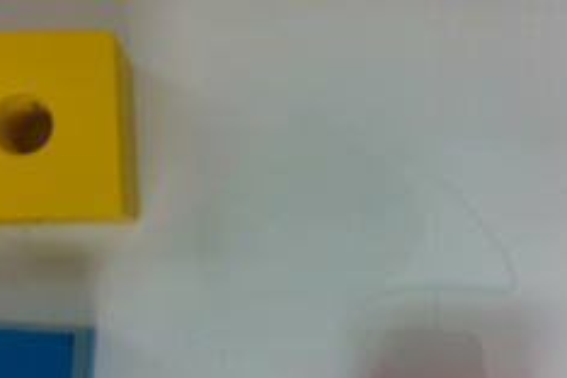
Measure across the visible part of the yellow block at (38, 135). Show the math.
Physical span ≈ 5.0 cm
Endpoints: (38, 32), (38, 219)
Span in pixels = 219 - 32 = 187 px
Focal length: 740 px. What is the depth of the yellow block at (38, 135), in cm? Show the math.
Depth = focal length × physical span / span in pixels = 740 × 5.0 / 187 = 19.8 cm
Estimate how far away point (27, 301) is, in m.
0.228
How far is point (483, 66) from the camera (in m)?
0.240
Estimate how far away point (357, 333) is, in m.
0.237
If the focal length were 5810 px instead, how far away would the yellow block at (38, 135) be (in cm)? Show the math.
Depth = focal length × physical span / span in pixels = 5810 × 5.0 / 187 = 155.3 cm
